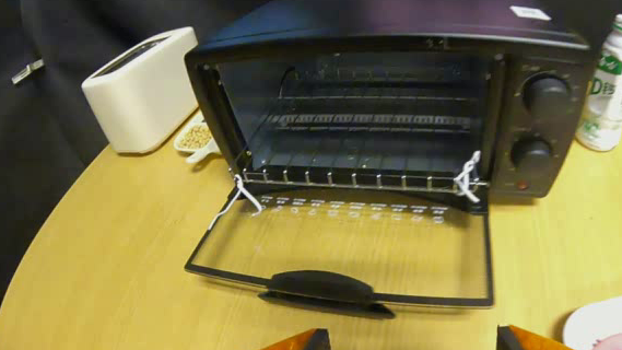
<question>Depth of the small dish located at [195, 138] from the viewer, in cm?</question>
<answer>about 52.9 centimetres</answer>
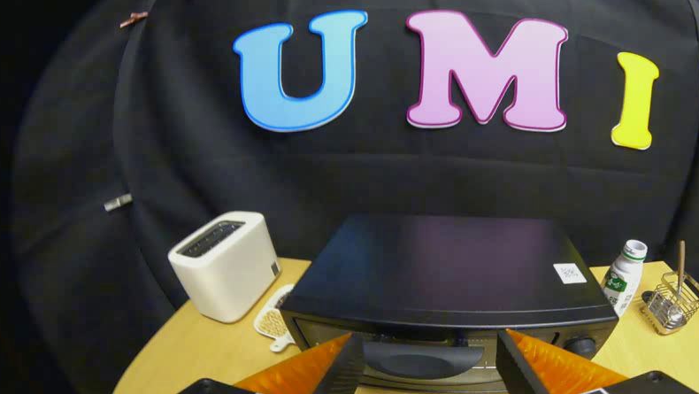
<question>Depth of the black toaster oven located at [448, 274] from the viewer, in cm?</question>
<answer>about 26.8 centimetres</answer>
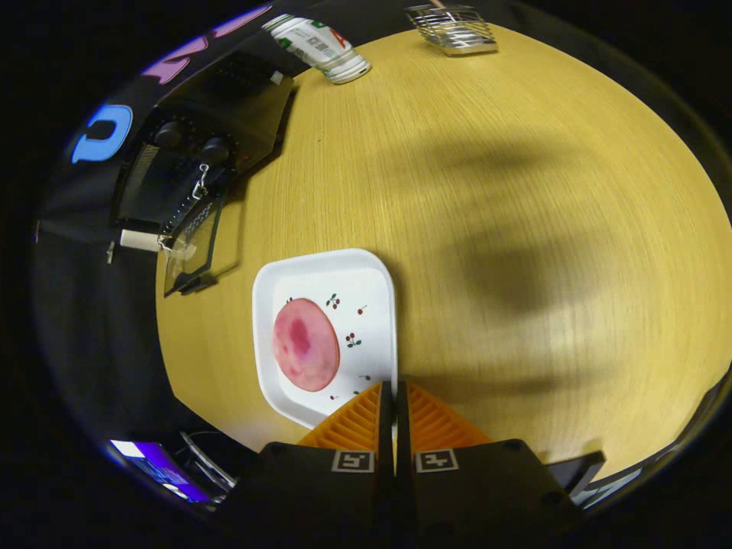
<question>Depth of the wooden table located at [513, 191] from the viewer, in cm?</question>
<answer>about 13.2 centimetres</answer>
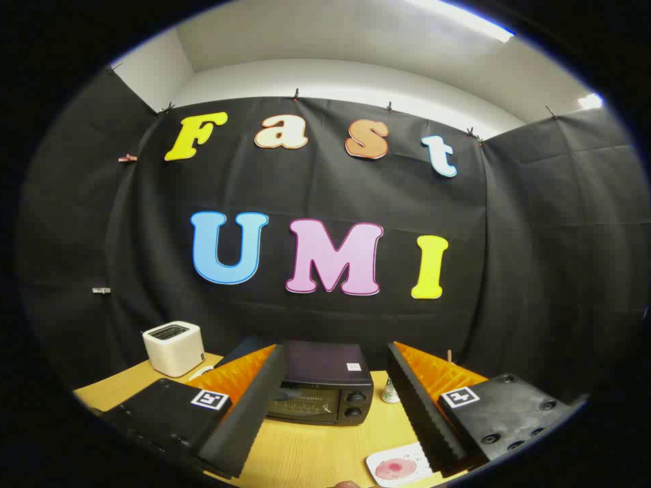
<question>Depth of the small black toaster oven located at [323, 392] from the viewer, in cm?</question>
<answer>about 33.6 centimetres</answer>
